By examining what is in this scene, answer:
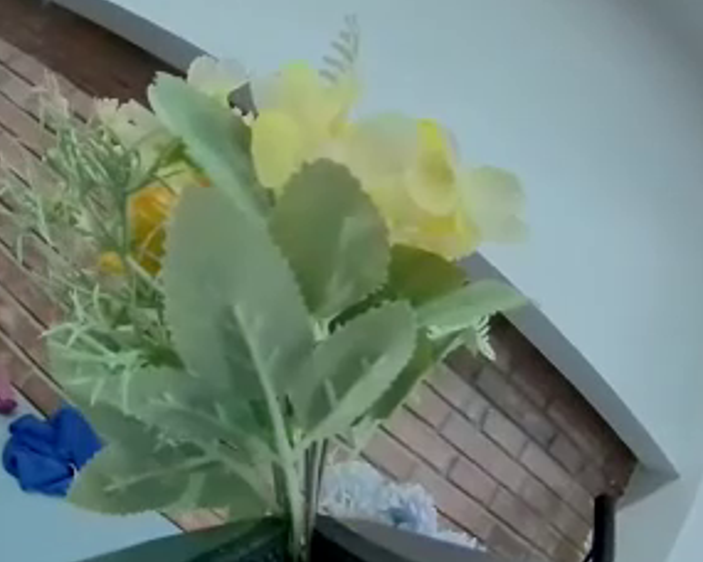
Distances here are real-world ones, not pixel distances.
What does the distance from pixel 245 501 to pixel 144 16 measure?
32.49 inches

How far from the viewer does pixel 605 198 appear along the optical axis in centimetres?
74.7

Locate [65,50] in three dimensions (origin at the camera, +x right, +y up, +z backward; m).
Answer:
(-0.630, 0.568, -0.657)

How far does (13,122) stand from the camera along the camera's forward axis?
1.926 ft

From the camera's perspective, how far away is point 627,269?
2.353ft

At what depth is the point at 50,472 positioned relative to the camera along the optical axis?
0.331 metres

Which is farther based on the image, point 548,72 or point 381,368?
point 548,72

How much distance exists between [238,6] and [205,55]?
14.1cm

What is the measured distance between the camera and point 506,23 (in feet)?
2.688

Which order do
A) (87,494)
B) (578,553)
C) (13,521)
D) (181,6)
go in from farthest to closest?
(578,553)
(181,6)
(13,521)
(87,494)

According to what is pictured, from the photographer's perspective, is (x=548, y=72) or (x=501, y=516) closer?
(x=501, y=516)

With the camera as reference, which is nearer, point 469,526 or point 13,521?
point 13,521

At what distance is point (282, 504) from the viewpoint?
0.090m

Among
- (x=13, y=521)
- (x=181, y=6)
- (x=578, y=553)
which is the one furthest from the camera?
(x=578, y=553)

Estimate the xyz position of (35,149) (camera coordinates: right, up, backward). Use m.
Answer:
(-0.622, 0.295, -0.587)

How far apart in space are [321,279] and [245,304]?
21 millimetres

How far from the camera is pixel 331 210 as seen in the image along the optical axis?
92mm

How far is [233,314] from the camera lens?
8.5 centimetres

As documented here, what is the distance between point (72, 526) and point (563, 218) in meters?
0.929

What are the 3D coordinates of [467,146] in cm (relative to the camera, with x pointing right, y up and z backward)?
(20.9, 24.3, -66.2)

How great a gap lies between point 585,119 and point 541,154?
22.4 cm

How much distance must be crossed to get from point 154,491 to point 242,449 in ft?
0.105

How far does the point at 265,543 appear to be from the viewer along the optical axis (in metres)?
0.075
